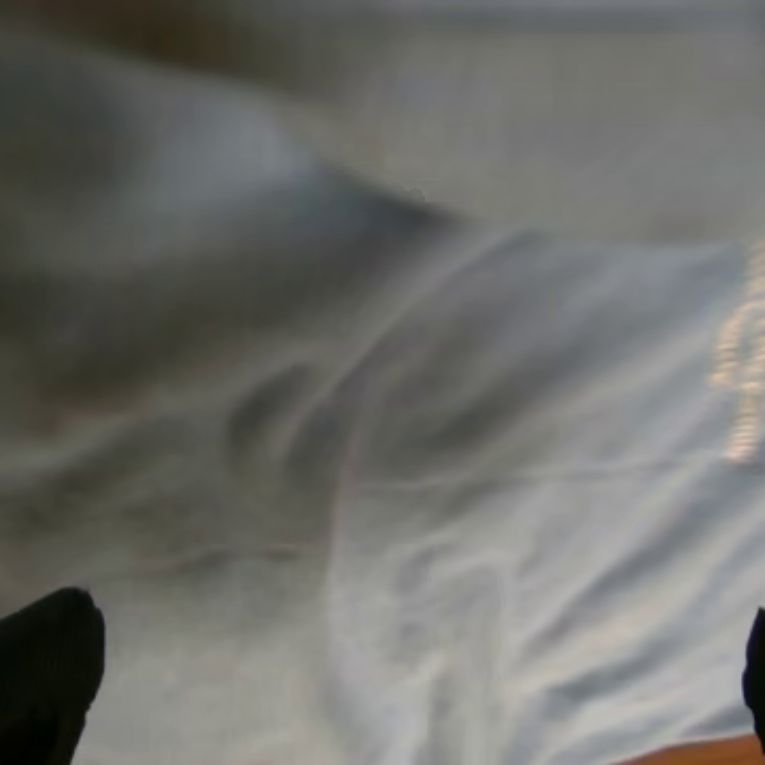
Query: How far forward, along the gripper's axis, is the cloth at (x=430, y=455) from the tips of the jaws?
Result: 52 millimeters
